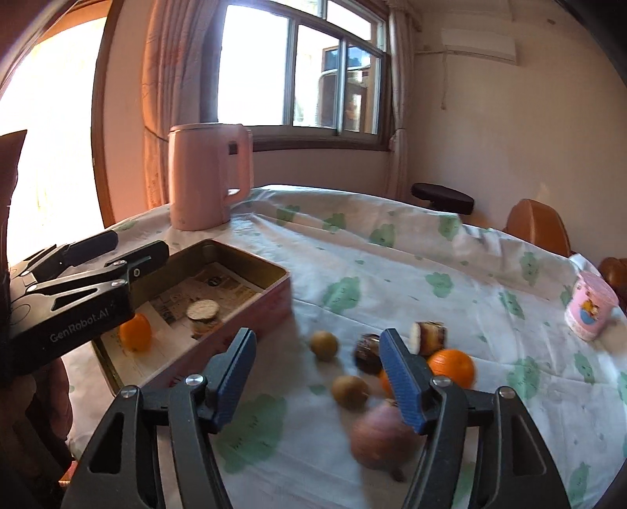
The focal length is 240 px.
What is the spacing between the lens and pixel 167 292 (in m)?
0.264

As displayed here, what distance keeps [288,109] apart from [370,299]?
57.71 inches

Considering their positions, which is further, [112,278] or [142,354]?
[142,354]

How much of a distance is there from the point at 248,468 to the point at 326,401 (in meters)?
0.079

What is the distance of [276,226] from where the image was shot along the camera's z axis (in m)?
0.438

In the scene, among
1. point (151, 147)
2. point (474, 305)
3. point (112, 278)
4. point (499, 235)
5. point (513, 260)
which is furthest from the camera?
point (151, 147)

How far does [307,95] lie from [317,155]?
1.528 feet

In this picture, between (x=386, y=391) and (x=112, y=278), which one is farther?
(x=386, y=391)

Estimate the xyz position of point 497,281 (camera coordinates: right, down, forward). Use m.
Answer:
(0.302, 0.020, 0.317)

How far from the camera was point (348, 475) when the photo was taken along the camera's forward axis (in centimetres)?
11.4

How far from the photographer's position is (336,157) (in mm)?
1680

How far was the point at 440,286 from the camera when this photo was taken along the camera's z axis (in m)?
0.306

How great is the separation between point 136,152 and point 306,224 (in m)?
0.924

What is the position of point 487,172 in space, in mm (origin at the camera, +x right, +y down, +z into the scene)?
(1639, -929, 1737)

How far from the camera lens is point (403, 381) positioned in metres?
0.079

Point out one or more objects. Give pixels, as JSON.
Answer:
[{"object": "dark sleeve", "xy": [46, 438]}]

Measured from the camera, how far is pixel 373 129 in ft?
6.404

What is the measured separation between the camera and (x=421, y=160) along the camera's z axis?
7.070ft
